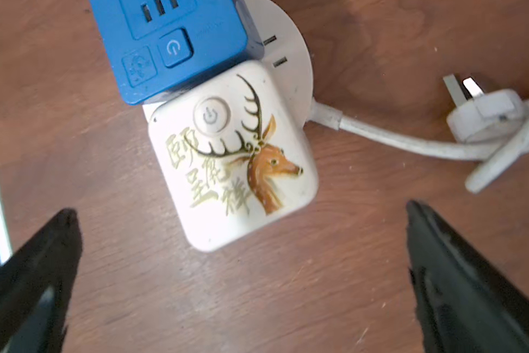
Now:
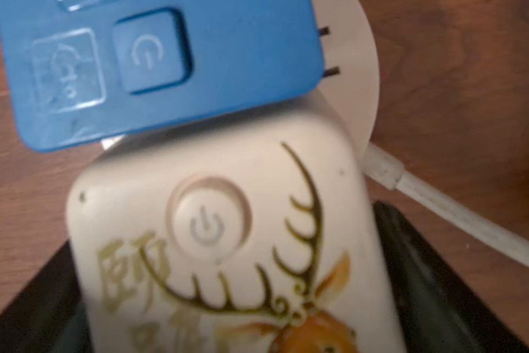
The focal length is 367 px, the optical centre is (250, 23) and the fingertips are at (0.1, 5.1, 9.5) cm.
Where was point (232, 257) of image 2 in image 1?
[224, 130]
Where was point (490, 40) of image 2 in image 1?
[384, 25]
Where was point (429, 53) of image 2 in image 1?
[350, 42]
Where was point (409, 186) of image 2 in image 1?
[347, 123]
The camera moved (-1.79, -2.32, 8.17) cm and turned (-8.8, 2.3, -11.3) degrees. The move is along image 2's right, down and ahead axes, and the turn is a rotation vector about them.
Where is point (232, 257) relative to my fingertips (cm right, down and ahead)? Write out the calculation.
In image 1: (224, 130)
Lens distortion: small
Without the rotation = (224, 130) rotated by (8.8, -2.3, 11.3) degrees = (196, 63)
Shift in y = 63 - 257 = -194 px
Pixels from centre = 63 - 23 = 40 px
Depth = (focal length × move down - pixels from centre × move ahead) / shift = (367 × (-2.32) - 40 × 8.17) / (-194) = (-851.44 - 326.8) / (-194) = -1178.24 / (-194) = 6.1 cm
Right of the camera ≈ -0.3 cm
Down from the camera ≈ 3.6 cm
From the fingertips = (right, down, depth) - fingertips = (-0.3, 3.6, 6.1) - (0.1, 5.1, 9.5) = (-0.4, -1.5, -3.4) cm
Would the fingertips close on that exact spot? no
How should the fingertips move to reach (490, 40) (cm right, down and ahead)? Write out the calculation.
In image 1: (384, 25)
Lens distortion: small
Without the rotation = (384, 25) rotated by (8.8, -2.3, 11.3) degrees = (371, -6)
Shift in x = 371 - 490 = -119 px
Pixels from centre = 371 - 250 = 121 px
Depth = (focal length × move right - pixels from centre × move ahead) / shift = (367 × (-1.79) - 121 × 8.17) / (-119) = (-656.93 - 988.57) / (-119) = -1645.5 / (-119) = 13.8 cm
Right of the camera = (x - centre x) × depth / focal length = (490 - 250) × 13.8 / 367 = 9.0 cm
Down from the camera = (y - centre y) × depth / focal length = (40 - 23) × 13.8 / 367 = 0.6 cm
From the fingertips = (right, down, depth) - fingertips = (9.0, 0.6, 13.8) - (0.1, 5.1, 9.5) = (8.9, -4.5, 4.3) cm
Would the fingertips close on that exact spot? no
